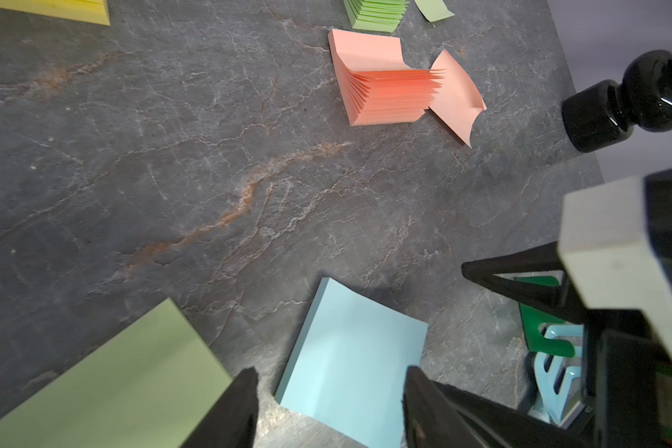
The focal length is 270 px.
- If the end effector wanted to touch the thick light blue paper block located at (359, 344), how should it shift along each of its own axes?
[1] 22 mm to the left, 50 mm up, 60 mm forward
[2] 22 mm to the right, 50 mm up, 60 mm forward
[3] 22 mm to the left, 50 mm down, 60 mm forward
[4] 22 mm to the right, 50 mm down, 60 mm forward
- [4] 22 mm to the right, 50 mm down, 60 mm forward
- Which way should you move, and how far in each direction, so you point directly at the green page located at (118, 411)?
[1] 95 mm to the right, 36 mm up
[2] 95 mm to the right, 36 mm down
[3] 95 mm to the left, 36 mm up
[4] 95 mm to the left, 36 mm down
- [4] 95 mm to the left, 36 mm down
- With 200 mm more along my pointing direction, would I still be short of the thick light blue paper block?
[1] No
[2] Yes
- [1] No
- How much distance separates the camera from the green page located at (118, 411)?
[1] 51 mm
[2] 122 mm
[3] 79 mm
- [2] 122 mm
